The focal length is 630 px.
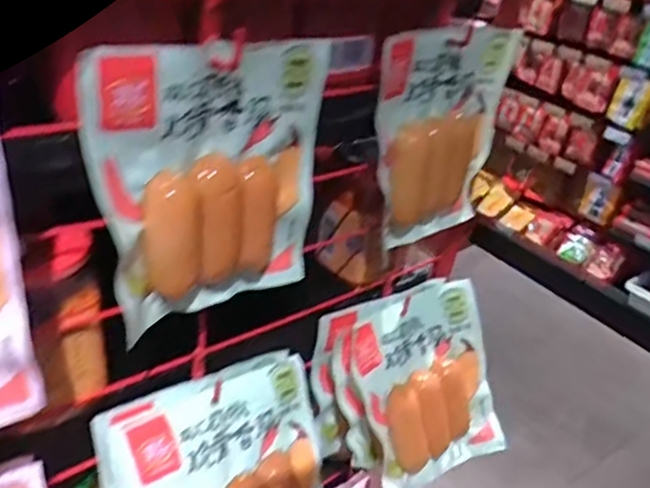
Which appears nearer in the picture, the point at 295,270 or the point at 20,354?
the point at 20,354

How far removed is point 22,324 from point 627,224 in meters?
2.59

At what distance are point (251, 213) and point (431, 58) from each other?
15.5 cm

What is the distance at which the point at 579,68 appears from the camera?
2.44 m

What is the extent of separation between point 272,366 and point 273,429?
41mm

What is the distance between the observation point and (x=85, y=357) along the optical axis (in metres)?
0.35

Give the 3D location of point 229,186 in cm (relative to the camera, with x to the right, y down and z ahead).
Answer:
(-4.9, -2.9, 32.0)

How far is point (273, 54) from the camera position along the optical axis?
12.30 inches

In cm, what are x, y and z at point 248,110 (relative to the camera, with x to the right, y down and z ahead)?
(-3.9, -6.8, 31.9)

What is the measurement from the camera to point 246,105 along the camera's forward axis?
317 mm

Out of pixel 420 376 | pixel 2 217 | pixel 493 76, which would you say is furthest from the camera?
pixel 420 376

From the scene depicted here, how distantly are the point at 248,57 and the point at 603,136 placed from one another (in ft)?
8.27

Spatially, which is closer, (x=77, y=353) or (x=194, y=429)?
(x=77, y=353)

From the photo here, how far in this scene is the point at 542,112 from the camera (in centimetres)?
265.1

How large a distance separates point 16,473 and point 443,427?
311 mm

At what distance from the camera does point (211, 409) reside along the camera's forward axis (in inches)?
15.29

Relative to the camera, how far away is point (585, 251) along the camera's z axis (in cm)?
273.6

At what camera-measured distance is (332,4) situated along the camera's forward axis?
0.34 meters

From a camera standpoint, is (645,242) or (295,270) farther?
(645,242)

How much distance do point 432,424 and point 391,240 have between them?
158mm

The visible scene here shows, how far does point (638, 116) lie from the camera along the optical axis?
2.33 m

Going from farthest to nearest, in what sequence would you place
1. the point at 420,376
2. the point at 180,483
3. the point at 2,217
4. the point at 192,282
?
1. the point at 420,376
2. the point at 180,483
3. the point at 192,282
4. the point at 2,217

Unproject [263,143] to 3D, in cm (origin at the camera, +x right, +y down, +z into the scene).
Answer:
(-3.3, -5.3, 33.5)
